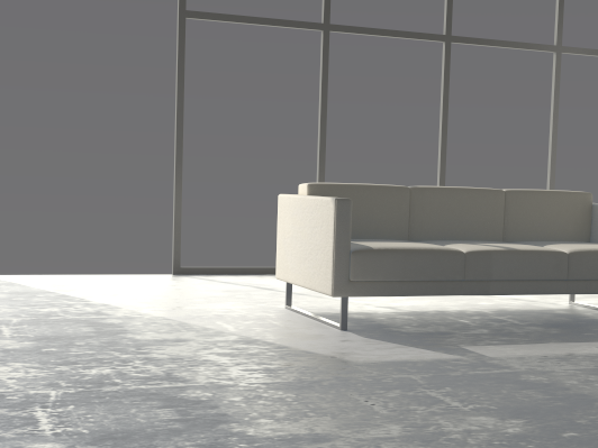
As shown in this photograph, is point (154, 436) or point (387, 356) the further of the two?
point (387, 356)

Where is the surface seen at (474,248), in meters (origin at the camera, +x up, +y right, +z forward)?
(-0.12, 0.83, 4.66)

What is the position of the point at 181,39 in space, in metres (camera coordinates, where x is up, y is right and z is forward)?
(1.22, -0.78, 6.69)

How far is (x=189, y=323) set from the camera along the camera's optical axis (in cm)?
450

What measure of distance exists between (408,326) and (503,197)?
1113mm

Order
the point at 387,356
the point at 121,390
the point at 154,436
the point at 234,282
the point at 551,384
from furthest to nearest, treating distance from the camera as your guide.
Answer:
the point at 234,282 → the point at 387,356 → the point at 551,384 → the point at 121,390 → the point at 154,436

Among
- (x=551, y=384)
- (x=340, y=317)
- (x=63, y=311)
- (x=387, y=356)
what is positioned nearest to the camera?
(x=551, y=384)

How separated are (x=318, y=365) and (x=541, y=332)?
1.43 m

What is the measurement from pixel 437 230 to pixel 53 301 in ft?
6.65

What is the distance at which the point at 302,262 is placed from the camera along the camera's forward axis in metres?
4.76

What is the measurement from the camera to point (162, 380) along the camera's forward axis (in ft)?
10.6

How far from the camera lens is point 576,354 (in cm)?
397

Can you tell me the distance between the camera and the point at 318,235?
457cm

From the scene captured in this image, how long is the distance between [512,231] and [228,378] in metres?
2.56

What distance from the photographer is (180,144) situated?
6718 millimetres

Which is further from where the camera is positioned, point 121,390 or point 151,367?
point 151,367

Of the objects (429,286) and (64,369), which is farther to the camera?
(429,286)

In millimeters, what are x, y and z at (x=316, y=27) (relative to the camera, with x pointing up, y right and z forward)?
(1368, 124, 7003)

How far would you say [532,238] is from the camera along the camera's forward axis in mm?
5417

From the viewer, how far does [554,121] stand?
25.2ft

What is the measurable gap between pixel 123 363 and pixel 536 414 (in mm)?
1456

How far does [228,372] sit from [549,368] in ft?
3.88

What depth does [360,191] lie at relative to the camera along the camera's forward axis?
5.06 metres
